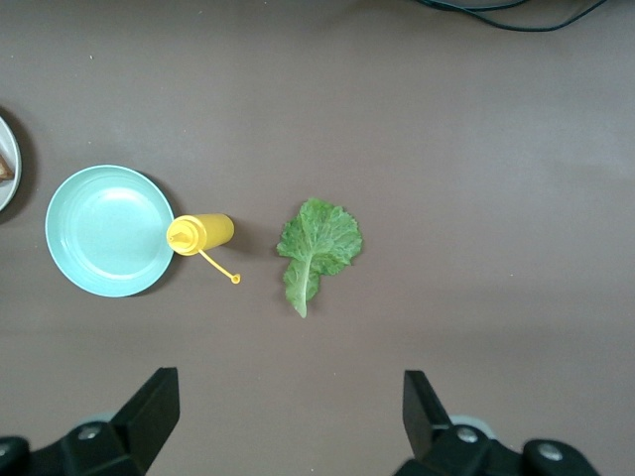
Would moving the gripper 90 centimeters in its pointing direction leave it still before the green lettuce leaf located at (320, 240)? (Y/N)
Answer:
N
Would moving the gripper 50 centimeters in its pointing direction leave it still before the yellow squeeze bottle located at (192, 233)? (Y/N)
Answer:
N
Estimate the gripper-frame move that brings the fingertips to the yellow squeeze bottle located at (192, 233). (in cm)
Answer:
left by 13.2 centimeters, up by 3.4 centimeters and forward by 28.4 centimeters
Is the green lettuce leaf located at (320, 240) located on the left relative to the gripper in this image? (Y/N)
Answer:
N
